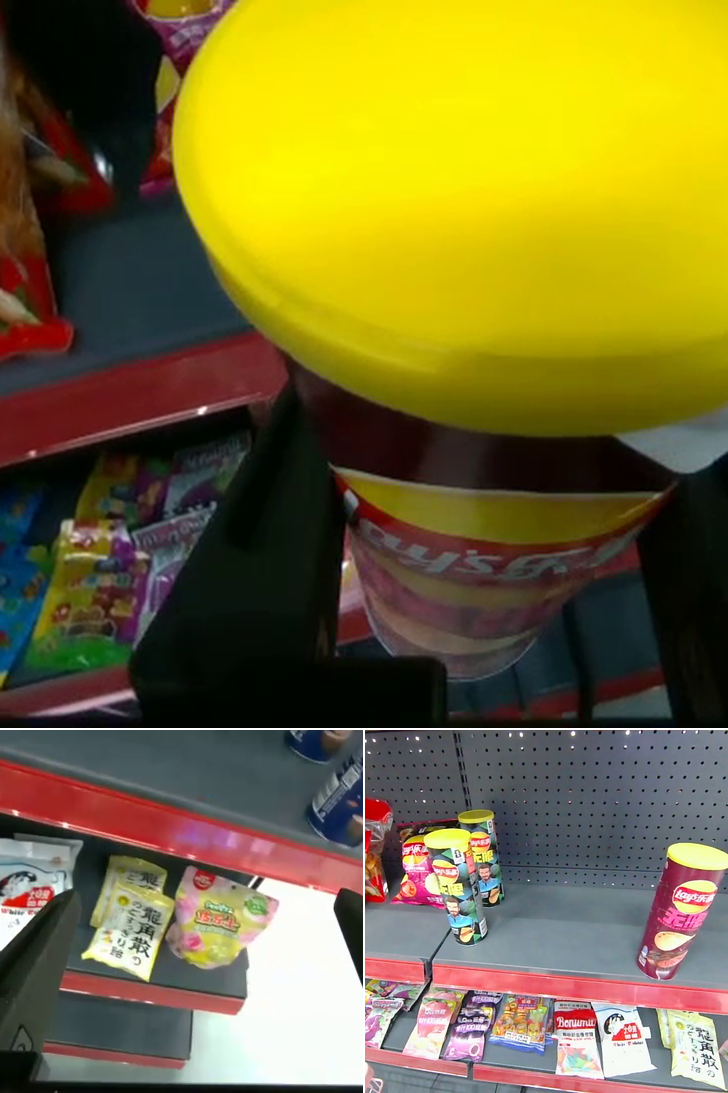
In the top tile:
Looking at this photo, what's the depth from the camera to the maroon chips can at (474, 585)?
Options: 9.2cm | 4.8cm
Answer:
9.2cm
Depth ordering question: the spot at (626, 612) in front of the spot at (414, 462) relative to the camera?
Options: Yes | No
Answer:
No
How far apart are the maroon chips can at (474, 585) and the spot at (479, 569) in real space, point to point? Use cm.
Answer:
0.7cm
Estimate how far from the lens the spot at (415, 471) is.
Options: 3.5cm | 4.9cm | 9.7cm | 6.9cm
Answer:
6.9cm
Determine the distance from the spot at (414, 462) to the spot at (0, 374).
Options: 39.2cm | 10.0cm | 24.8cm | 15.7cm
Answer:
39.2cm
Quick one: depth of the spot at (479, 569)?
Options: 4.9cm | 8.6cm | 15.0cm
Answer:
8.6cm
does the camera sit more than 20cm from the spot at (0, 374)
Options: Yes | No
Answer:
Yes
